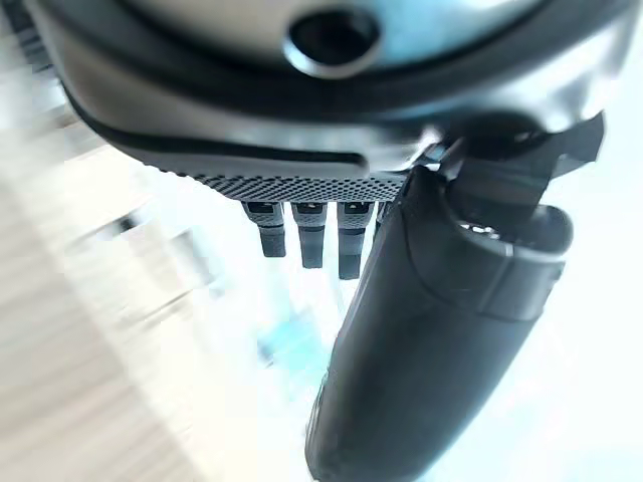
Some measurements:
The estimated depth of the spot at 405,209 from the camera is 2.4 inches.
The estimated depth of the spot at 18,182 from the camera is 4.9 inches.
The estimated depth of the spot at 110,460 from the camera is 6.7 inches.
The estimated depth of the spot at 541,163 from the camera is 2.0 inches.
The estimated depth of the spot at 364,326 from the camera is 2.6 inches.
